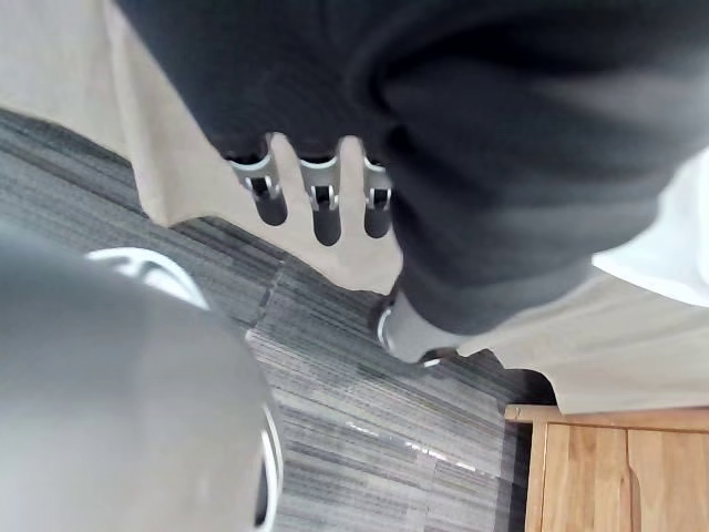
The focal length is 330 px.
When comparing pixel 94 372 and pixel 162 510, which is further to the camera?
pixel 94 372

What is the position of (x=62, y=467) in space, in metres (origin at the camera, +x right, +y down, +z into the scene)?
(-0.084, 0.053, 0.093)

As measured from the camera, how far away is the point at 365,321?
675mm

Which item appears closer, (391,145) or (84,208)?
(391,145)

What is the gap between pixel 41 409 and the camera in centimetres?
9.5

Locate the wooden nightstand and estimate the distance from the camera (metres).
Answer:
(615,471), 0.548 metres

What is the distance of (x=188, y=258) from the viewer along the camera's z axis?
0.544 meters

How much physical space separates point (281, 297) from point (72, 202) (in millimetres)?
336

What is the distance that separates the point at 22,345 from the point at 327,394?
0.538 metres

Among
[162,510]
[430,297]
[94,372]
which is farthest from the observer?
[94,372]

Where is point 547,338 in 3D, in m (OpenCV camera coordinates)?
(0.252, 0.085, 0.459)

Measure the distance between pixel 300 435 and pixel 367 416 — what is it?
0.131 m

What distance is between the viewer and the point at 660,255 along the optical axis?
0.694 ft

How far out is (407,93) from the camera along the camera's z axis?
0.145 feet

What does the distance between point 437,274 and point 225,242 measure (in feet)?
1.882

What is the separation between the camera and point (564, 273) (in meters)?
0.062

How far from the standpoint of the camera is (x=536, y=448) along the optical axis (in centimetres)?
69.6

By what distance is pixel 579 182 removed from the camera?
4.6 cm
